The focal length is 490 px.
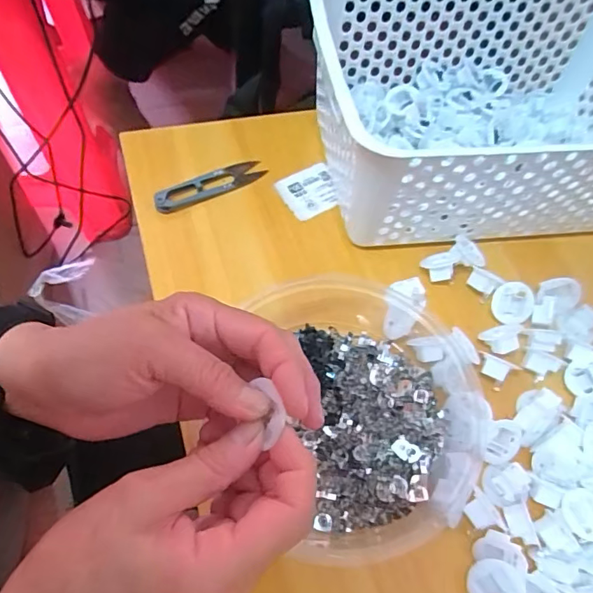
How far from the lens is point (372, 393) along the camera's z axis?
334mm

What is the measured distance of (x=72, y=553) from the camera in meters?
0.173

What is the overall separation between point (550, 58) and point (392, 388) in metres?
0.390

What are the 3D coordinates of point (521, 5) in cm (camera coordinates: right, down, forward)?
(20.1, -25.1, 48.0)

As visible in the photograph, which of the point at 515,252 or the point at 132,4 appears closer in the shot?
the point at 515,252

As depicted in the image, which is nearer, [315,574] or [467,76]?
[315,574]

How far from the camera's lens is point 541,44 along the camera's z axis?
50.8 centimetres

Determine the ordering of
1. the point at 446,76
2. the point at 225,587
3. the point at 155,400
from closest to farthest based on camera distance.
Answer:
1. the point at 225,587
2. the point at 155,400
3. the point at 446,76

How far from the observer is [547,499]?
11.93 inches

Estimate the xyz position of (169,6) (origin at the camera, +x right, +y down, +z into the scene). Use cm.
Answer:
(-17.7, -39.5, 76.0)

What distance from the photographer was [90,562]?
0.170m

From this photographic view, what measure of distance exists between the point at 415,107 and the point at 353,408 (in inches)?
11.14

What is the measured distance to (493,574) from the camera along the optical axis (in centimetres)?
27.4

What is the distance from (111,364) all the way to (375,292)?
20.6 centimetres

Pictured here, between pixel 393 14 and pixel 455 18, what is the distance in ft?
0.195

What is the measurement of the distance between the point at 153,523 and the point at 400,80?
464 millimetres

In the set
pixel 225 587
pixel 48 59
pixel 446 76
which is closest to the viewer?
pixel 225 587

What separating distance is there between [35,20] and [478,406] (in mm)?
740

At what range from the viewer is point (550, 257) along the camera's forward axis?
0.464m

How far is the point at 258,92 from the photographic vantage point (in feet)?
2.250

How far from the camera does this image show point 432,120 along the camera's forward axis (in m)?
0.475

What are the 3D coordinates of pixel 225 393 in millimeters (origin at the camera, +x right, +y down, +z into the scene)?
(-31, 44, 210)
